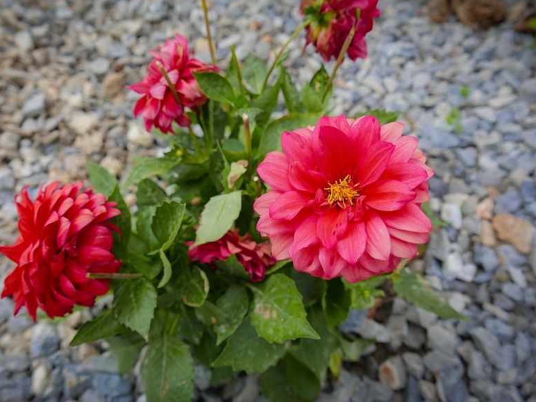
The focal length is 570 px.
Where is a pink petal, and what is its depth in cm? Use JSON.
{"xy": [388, 195], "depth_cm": 28.7}
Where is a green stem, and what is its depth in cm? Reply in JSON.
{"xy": [341, 55], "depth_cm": 36.2}
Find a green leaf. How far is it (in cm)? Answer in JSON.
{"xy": [316, 347], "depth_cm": 39.5}
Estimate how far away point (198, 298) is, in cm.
36.5
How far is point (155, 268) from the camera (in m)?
0.38
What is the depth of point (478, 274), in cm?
52.3
